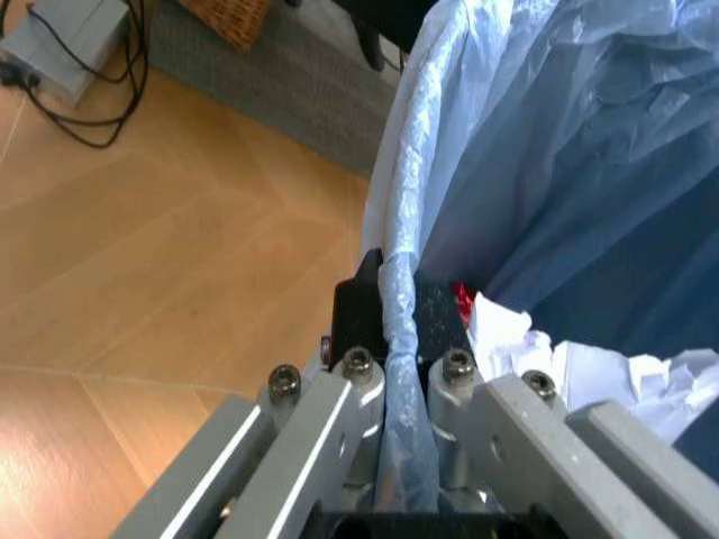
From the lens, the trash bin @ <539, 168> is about 0.20 metres away.
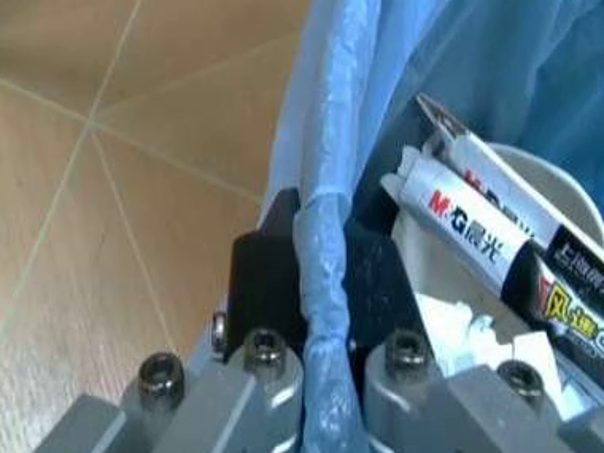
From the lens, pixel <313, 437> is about 0.09 metres away.
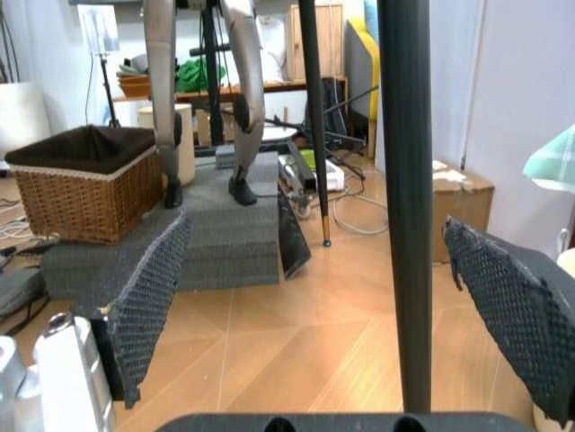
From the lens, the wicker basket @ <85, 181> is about 0.90 metres away.
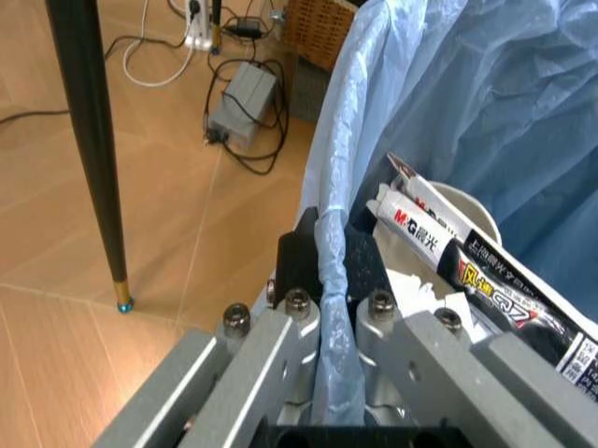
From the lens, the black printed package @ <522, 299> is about 0.14 metres away.
